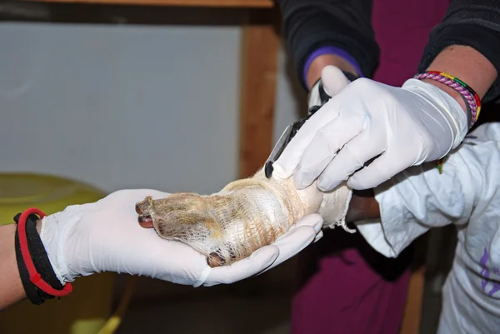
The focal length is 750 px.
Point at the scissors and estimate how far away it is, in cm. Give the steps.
Location: (298, 126)
Edge pixels: (264, 171), (351, 73)
Size in pixels = sqrt((351 - 264)^2 + (171 - 73)^2) = 131 px
True size ≈ 10.8 cm
Distance from the camera = focal length * true size / size in pixels = 750 * 10.8 / 131 = 61.8 cm
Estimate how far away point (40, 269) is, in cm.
56.0
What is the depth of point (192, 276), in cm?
55.6
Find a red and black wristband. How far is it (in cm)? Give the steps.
Location: (36, 261)
Edge pixels: (22, 213), (47, 299)
Size in pixels = sqrt((47 - 22)^2 + (299 - 213)^2) = 90 px
True size ≈ 6.7 cm
Distance from the camera = focal length * true size / size in pixels = 750 * 6.7 / 90 = 55.8 cm
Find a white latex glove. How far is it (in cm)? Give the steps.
Location: (145, 249)
Edge pixels: (40, 234), (320, 236)
Size in pixels = sqrt((320 - 40)^2 + (236 - 234)^2) = 280 px
True size ≈ 21.0 cm
Distance from the camera = focal length * true size / size in pixels = 750 * 21.0 / 280 = 56.2 cm
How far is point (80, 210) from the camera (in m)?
0.588
